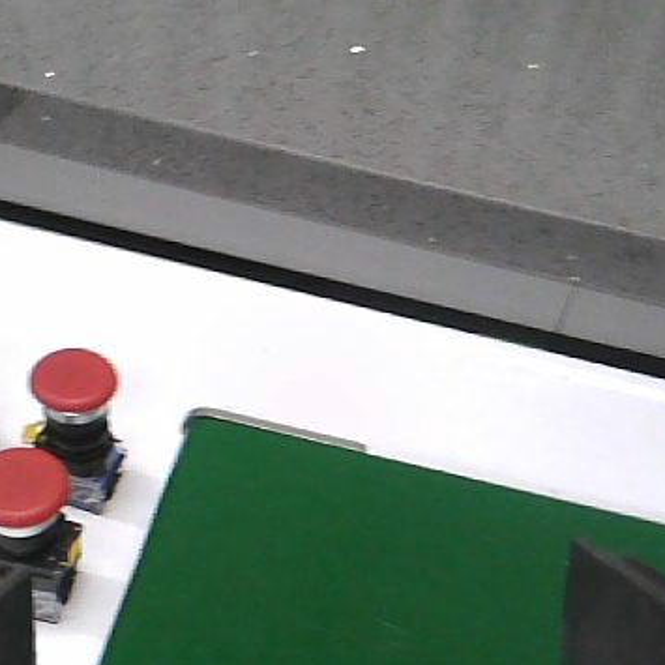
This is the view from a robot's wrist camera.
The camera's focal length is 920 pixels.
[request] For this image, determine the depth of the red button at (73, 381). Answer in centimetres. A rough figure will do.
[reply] 40cm
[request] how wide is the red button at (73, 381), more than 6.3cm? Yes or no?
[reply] no
